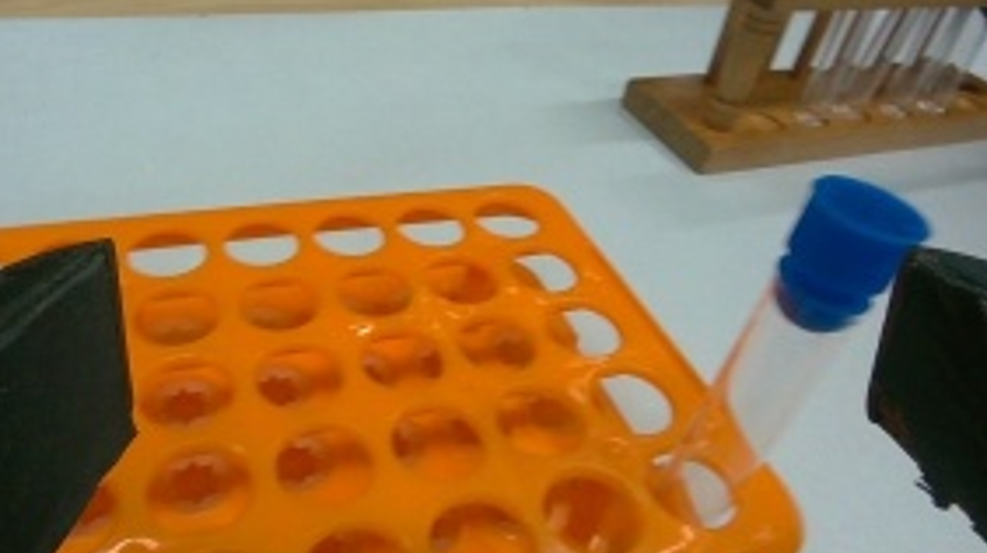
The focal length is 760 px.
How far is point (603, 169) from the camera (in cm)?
33.7
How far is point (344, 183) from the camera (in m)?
0.303
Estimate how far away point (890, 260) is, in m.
0.105
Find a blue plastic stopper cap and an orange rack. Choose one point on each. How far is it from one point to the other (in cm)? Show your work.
Blue plastic stopper cap: pixel (855, 232), depth ≈ 10.4 cm
Orange rack: pixel (383, 495), depth ≈ 13.7 cm
Gap in the image plane ≈ 8.2 cm
Depth gap = 13.7 - 10.4 = 3.3 cm
Straight-line distance = sqrt(gap in the image plane^2 + depth gap^2) = sqrt(8.2^2 + 3.3^2) = 8.8 cm
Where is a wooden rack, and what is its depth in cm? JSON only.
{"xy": [722, 113], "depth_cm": 34.4}
